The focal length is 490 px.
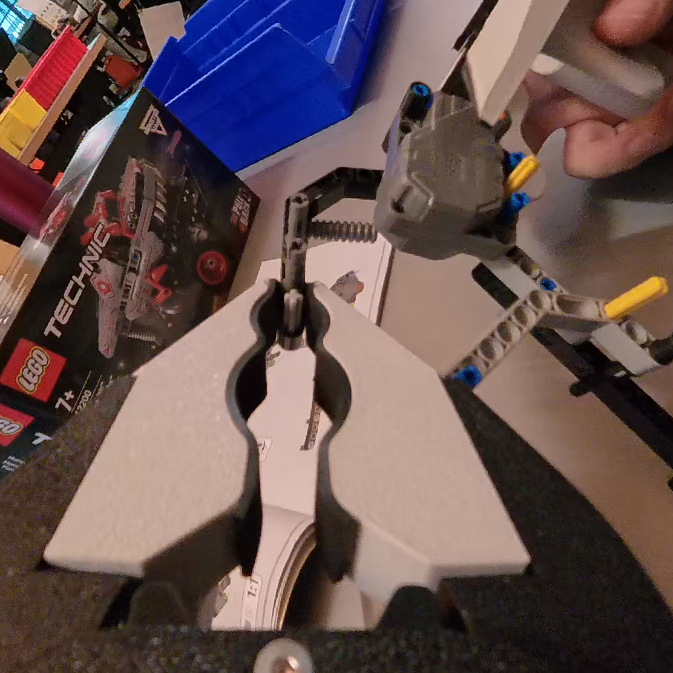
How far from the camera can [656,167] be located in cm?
24.7

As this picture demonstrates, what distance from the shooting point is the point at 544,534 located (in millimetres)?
72

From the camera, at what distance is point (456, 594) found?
2.48 inches

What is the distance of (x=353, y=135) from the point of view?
0.424 m

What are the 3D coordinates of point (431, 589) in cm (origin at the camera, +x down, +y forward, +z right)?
(3.2, 6.4, 1.2)

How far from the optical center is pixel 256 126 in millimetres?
467

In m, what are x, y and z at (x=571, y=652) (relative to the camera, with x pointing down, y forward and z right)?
(0.036, 0.058, 0.026)

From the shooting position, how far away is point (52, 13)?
466.1 cm

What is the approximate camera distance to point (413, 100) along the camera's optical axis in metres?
0.154

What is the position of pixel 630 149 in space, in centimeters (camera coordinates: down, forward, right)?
(-7.6, 21.3, 11.7)

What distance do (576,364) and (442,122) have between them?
0.082 metres

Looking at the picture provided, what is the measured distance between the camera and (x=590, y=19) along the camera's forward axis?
0.555ft

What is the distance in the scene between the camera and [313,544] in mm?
229

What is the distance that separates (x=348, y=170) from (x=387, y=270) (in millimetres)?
147
